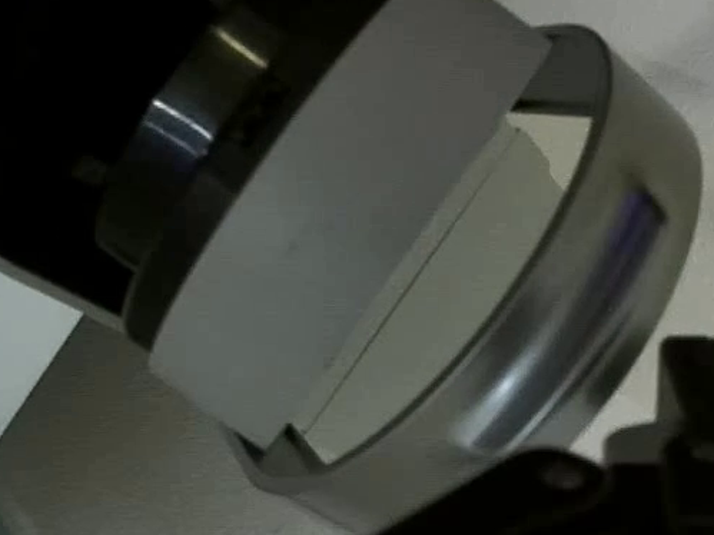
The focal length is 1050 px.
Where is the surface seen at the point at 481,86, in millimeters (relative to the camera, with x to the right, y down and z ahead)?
(22, -31, 182)

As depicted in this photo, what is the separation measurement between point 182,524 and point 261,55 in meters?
0.690

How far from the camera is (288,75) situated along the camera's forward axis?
0.180m

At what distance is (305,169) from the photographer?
0.576ft

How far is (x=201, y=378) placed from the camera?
194 mm

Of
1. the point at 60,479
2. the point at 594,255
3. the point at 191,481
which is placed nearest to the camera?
the point at 594,255

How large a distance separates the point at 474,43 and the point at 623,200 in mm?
39

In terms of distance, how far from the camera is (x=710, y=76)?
2.474 ft

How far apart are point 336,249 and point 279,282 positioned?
0.011 m

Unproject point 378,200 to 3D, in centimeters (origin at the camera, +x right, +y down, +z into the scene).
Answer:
(0.4, -1.1, 17.7)

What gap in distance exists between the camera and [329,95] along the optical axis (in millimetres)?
176

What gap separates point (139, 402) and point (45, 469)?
0.105m

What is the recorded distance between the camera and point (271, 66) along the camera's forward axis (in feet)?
0.605

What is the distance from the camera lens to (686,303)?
2.337ft

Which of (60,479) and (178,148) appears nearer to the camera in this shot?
(178,148)

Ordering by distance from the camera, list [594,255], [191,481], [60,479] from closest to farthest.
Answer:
[594,255] → [191,481] → [60,479]

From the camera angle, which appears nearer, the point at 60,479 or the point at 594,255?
the point at 594,255

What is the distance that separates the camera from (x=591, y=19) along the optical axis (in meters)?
0.829

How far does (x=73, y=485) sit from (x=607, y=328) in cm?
79.0

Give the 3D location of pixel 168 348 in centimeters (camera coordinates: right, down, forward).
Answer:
(-3.2, 1.4, 19.3)

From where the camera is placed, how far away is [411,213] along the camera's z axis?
0.177m

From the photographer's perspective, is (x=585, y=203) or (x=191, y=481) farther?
(x=191, y=481)
